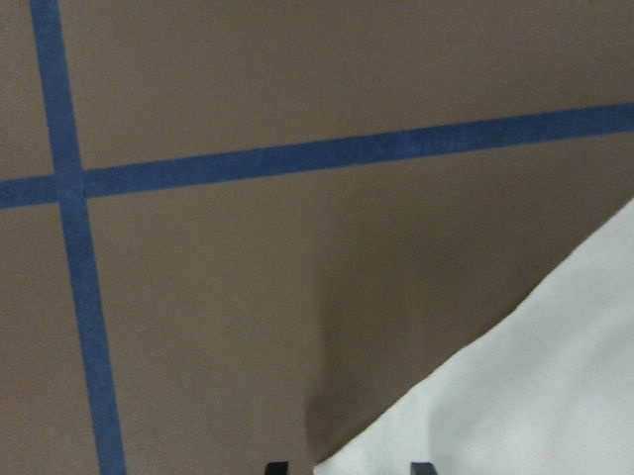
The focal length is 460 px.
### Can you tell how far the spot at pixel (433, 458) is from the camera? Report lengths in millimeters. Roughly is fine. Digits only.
164

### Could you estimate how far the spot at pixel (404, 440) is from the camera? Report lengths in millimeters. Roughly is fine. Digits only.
164

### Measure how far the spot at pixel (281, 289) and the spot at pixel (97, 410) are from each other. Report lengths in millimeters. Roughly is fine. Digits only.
82

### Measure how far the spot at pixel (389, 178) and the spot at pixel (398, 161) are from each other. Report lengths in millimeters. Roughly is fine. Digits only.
7

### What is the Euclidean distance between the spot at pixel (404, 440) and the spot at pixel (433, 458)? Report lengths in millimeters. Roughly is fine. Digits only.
12

